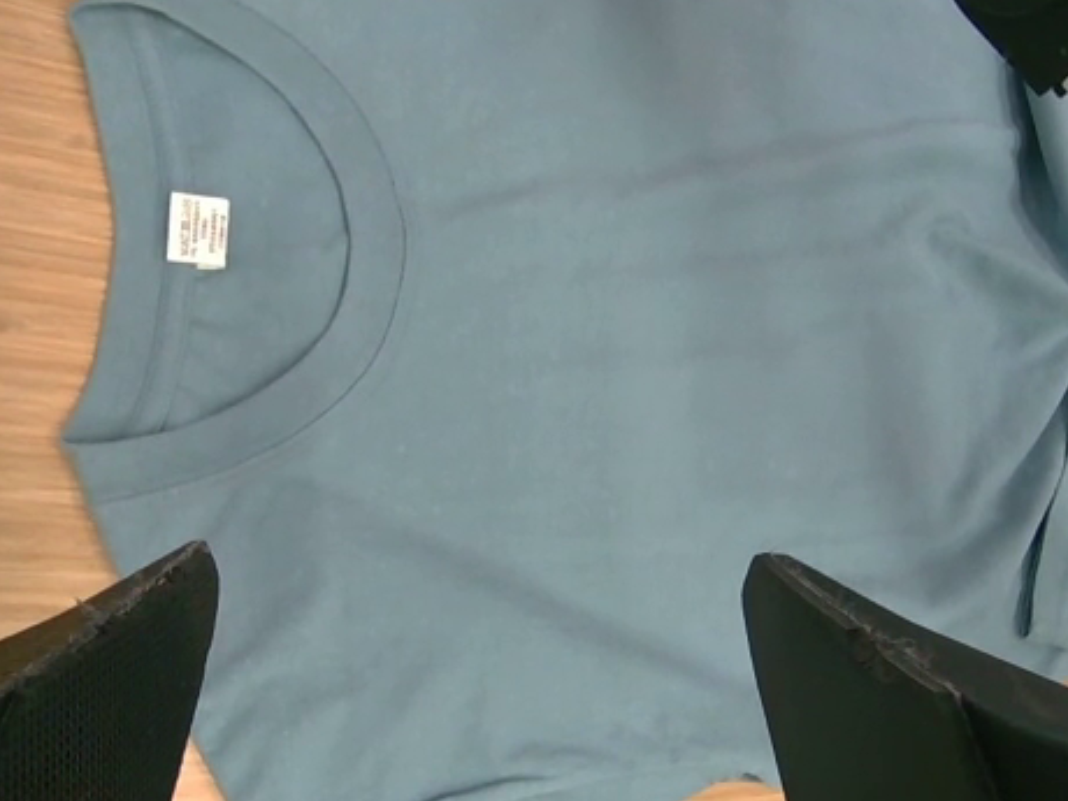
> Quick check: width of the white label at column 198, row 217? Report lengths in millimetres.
20 mm
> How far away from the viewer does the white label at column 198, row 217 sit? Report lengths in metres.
0.333 m
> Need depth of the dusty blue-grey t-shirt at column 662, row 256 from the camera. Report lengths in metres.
0.422 m
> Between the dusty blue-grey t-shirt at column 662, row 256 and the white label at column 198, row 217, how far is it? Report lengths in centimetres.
20.5 cm
